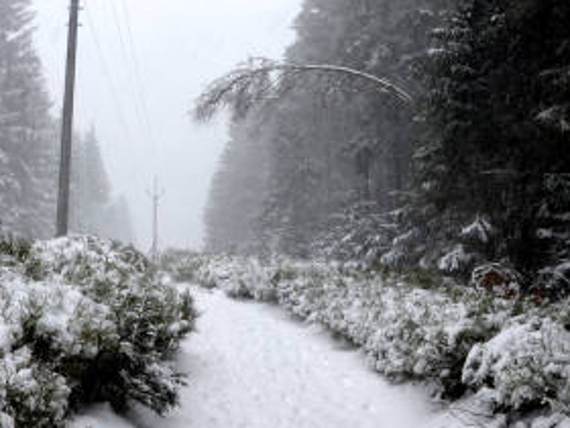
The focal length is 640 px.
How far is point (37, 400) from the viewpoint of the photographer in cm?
456

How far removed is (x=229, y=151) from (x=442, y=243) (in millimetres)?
47808

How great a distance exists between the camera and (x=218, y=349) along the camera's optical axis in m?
11.0

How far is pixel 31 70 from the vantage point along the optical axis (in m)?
38.6

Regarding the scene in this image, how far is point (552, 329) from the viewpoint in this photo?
22.2 ft

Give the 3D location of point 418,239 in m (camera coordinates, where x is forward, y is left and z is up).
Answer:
(16.64, -3.32, -0.60)

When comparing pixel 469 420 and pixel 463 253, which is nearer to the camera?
pixel 469 420

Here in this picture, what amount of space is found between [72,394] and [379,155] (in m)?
17.8

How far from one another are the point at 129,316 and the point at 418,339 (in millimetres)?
3809

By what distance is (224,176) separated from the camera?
6083cm

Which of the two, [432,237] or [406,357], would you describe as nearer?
[406,357]

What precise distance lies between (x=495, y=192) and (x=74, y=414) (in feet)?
28.4

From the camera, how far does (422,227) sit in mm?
15922

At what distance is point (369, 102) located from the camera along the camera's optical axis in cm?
2081

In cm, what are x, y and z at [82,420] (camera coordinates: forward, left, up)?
(583, 183, -185)

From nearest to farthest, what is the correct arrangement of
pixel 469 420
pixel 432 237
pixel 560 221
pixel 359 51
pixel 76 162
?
pixel 469 420 → pixel 560 221 → pixel 432 237 → pixel 359 51 → pixel 76 162

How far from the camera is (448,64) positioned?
1164 cm

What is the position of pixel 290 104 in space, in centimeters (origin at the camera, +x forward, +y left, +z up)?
(3105, -22, 533)

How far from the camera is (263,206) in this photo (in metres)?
36.0

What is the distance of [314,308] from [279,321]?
1251mm

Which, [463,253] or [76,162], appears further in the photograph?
[76,162]

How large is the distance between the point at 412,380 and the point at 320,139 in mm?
21810

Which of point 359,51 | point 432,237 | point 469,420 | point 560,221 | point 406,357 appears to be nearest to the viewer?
point 469,420
